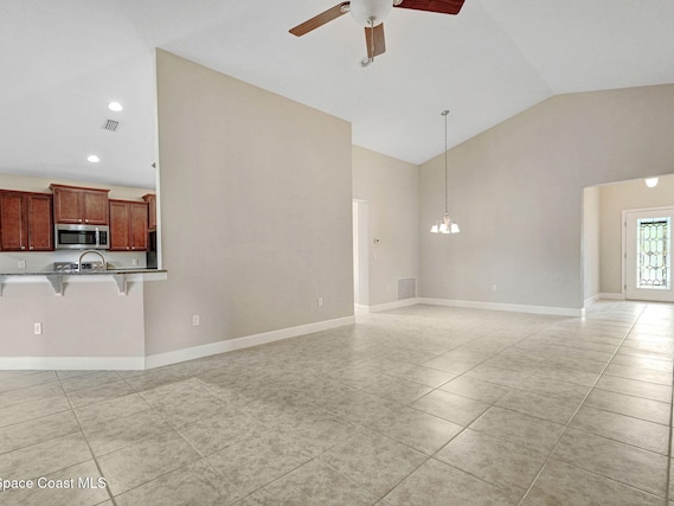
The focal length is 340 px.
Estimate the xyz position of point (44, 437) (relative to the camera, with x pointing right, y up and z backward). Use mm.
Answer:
(-1897, -1197, -2115)

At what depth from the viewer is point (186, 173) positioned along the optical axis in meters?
3.77

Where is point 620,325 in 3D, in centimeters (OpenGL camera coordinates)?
(448, -115, -554)

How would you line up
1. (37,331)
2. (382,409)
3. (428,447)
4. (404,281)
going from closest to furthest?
(428,447) < (382,409) < (37,331) < (404,281)

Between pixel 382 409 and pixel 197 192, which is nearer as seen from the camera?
pixel 382 409

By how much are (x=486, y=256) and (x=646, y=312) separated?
3.01m

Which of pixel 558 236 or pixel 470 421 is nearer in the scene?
pixel 470 421

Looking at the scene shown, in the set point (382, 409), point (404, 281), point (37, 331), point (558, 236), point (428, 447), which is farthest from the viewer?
point (404, 281)

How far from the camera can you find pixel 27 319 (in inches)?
135

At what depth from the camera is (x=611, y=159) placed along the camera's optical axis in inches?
230

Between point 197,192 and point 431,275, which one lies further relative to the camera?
point 431,275

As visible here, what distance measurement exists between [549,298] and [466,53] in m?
4.62

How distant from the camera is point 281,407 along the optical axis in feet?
8.49

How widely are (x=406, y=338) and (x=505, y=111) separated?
479 centimetres

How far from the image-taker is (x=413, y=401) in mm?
2691

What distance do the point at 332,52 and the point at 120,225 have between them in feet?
16.5

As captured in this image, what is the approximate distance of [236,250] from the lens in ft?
13.8

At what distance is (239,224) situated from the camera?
4.25 metres

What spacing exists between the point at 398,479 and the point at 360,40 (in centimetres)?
417

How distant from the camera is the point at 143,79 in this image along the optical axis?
12.5 feet

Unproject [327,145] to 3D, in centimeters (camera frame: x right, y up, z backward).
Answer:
(-16, 171, -537)

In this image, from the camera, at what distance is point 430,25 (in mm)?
3869

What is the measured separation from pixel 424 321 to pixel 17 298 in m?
5.52
